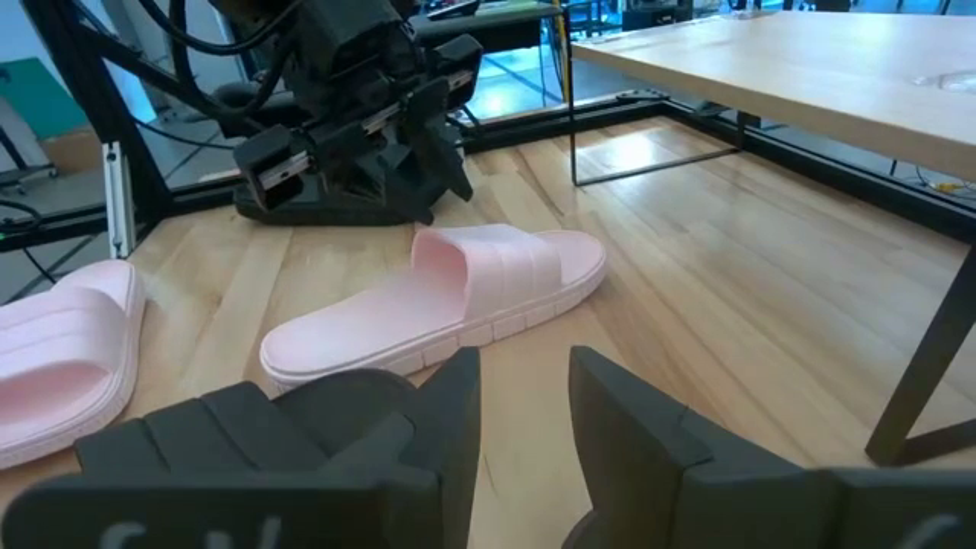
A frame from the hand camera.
- How far left or right should I steer the arm to line up with the pink slide at pixel (496,276)? Reply in plain English.
- Should be 0.3 centimetres left.
- gripper pushed 10 centimetres where it points... still short of the pink slide at pixel (496,276)?
- Yes
